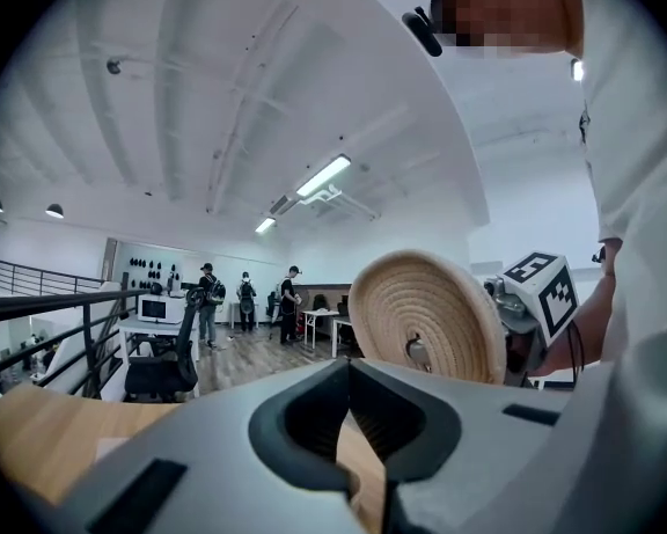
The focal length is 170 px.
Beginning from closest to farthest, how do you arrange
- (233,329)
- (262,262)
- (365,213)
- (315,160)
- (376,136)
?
(376,136) → (315,160) → (365,213) → (233,329) → (262,262)

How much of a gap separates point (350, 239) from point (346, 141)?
2121 mm

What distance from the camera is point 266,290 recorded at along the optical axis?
223.14 inches

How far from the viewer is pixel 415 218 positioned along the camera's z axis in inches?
111.60

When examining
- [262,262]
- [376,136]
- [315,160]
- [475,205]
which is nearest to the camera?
[475,205]

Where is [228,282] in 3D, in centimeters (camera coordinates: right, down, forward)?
(-328.6, 44.8, 505.5)

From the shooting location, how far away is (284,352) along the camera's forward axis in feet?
10.18

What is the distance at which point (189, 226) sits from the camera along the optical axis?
4415 mm

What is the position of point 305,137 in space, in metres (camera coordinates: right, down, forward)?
(-0.447, -1.967, 2.315)

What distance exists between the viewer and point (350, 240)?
13.156ft

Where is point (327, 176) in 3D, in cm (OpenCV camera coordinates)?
(-10.3, -133.3, 243.0)

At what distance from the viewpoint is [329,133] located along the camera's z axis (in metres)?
2.22

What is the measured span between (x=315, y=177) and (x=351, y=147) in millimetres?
697

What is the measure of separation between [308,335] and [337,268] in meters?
1.86

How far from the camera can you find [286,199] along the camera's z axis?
121.55 inches

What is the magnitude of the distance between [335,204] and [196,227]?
440.2 cm

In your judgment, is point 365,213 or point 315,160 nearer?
point 315,160

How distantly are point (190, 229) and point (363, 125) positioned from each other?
5321 millimetres

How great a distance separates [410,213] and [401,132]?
55.13 inches

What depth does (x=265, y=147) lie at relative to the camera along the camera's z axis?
254.1 centimetres

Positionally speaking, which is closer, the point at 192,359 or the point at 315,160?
the point at 192,359

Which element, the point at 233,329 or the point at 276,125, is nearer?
the point at 276,125

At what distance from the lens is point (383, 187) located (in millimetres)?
3051
